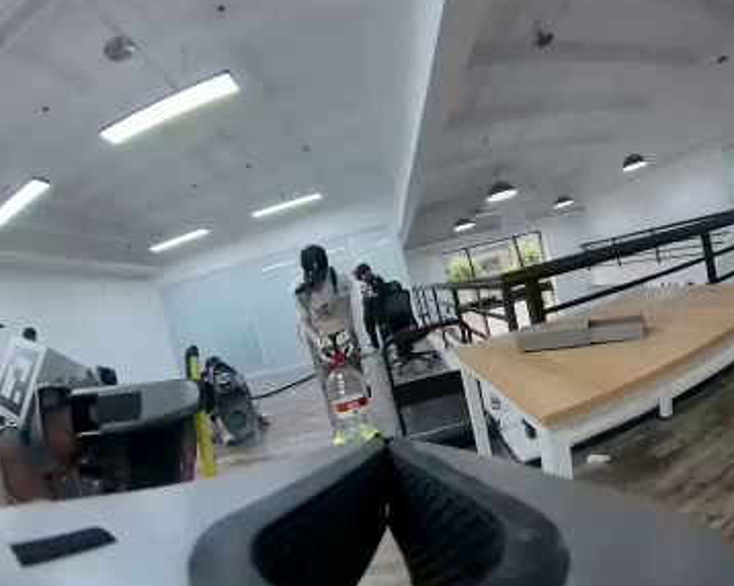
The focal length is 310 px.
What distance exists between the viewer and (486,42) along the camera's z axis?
9.205 ft

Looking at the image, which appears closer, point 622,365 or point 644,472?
point 622,365

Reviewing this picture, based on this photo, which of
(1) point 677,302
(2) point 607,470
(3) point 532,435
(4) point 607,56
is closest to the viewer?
(1) point 677,302

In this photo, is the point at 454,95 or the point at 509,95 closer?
the point at 454,95

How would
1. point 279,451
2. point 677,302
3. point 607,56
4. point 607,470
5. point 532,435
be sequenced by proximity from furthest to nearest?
point 607,56 → point 279,451 → point 532,435 → point 607,470 → point 677,302

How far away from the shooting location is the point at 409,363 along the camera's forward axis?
160.05 inches

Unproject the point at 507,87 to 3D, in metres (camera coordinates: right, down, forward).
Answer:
(1.984, -2.986, 3.689)

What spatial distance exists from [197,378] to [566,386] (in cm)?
74.5

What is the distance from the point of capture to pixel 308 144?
4.612 metres

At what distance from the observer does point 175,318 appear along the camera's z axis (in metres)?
5.935

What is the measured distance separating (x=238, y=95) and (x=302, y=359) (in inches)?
175.45

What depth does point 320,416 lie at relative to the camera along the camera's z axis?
9.953 ft

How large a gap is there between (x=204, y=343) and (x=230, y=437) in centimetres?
347.4

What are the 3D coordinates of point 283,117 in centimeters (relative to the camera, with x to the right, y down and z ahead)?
(-115.3, -236.0, 381.3)

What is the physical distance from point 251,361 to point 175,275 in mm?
2477

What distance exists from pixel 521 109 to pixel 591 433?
16.410 feet

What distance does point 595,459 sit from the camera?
1203 mm

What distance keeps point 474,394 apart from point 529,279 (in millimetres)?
648

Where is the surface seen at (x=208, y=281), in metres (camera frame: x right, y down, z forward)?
(-3.256, -0.220, 6.035)

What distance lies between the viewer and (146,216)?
5.280 metres

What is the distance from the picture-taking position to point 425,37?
1273 millimetres

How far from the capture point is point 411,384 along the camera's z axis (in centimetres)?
166.3

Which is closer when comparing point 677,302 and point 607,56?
point 677,302
